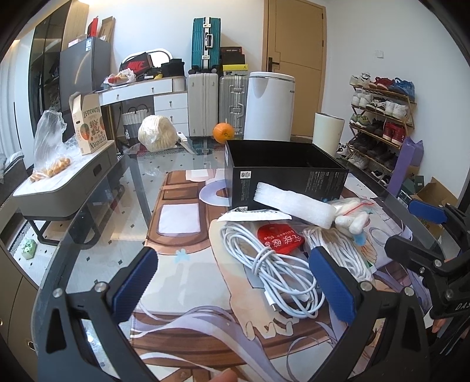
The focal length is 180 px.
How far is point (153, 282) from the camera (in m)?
0.15
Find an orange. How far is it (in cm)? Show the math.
Position in the image: (224, 132)
Edge pixels: (213, 137), (233, 127)
Span in pixels = sqrt((233 - 213)^2 + (137 - 127)^2) = 22 px
Physical span: about 6.5 cm
Depth = focal length * physical span / span in pixels = 180 * 6.5 / 22 = 53.2 cm
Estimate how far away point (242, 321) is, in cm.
13.0
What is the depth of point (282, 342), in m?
0.11
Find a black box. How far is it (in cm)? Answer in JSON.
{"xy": [309, 174], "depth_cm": 22.8}
